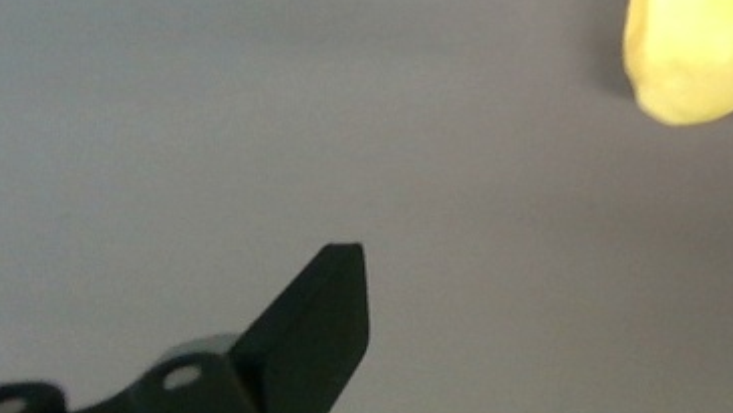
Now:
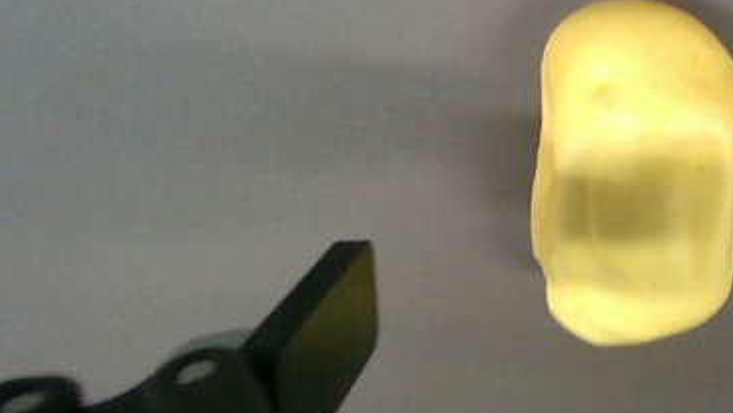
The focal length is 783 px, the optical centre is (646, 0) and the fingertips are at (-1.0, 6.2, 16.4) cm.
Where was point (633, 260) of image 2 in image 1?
[694, 61]
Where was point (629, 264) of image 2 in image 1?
[691, 64]
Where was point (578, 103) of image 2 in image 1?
out of view
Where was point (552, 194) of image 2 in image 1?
[646, 26]
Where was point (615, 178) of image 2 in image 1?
[683, 7]
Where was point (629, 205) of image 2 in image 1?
[693, 24]
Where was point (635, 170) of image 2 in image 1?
[697, 2]
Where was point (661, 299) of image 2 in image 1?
[712, 87]
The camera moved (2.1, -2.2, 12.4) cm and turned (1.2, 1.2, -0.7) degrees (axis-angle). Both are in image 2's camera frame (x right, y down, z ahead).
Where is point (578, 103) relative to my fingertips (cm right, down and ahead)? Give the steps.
Same point in image 1: out of view, so can't triangulate
Depth: about 17.3 cm
Right of the camera = (x - centre x) * depth / focal length = (578 - 646) * 17.3 / 783 = -1.5 cm
Down from the camera = (y - centre y) * depth / focal length = (103 - 0) * 17.3 / 783 = 2.3 cm
Offset = (right, down, depth) - fingertips = (-1.5, 2.3, 17.3) - (-1.0, 6.2, 16.4) = (-0.5, -3.9, 0.9) cm
Would the fingertips close on that exact spot? no
